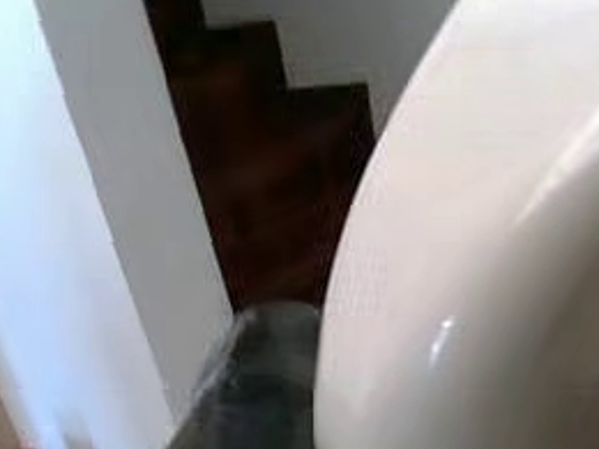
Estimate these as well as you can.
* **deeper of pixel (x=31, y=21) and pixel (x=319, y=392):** Pixel (x=31, y=21)
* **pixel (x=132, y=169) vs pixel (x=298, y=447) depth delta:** 97.8 cm
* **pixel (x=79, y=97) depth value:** 99.4 cm
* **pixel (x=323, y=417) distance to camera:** 6.2 cm
